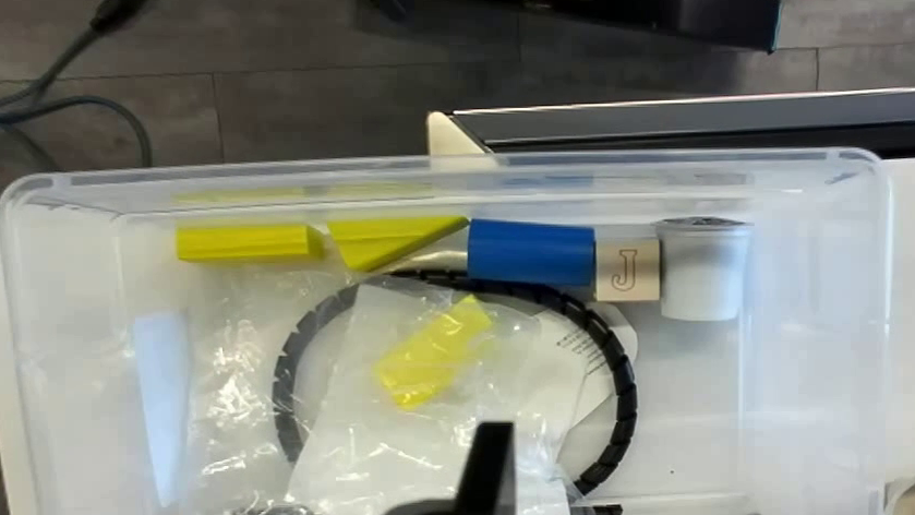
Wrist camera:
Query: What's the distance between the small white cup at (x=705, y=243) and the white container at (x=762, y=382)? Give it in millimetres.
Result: 86 mm
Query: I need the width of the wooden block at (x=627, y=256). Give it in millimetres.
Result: 31 mm
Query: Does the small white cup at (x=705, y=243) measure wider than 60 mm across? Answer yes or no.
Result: no
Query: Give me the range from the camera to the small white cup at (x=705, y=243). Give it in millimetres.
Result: 392 mm
